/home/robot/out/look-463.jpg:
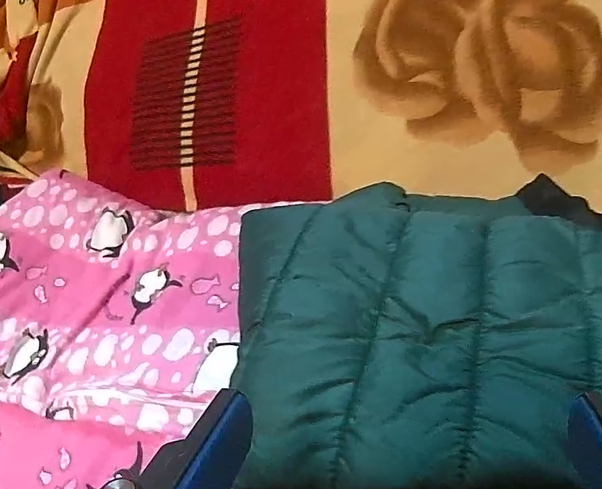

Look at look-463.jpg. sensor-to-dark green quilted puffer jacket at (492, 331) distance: 18.3 centimetres
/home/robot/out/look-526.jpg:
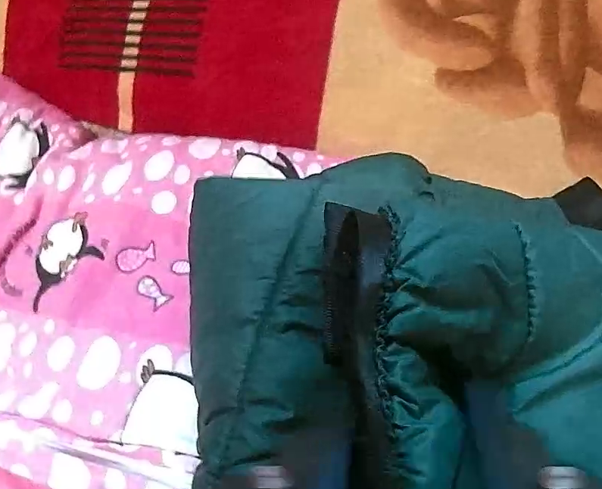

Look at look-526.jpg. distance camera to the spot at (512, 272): 12.7 centimetres
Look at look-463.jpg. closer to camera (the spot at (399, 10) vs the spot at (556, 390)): The spot at (556, 390)
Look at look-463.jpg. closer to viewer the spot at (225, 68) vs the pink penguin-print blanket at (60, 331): The pink penguin-print blanket at (60, 331)
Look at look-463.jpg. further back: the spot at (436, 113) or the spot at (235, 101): The spot at (235, 101)
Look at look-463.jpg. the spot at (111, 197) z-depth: 43.1 centimetres
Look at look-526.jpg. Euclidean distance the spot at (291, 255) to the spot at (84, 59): 24.7 centimetres
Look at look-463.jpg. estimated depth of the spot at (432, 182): 34.4 centimetres
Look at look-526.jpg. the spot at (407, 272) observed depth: 12.5 centimetres
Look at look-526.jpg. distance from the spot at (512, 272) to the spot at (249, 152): 17.8 centimetres
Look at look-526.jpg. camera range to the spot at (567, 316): 12.4 centimetres
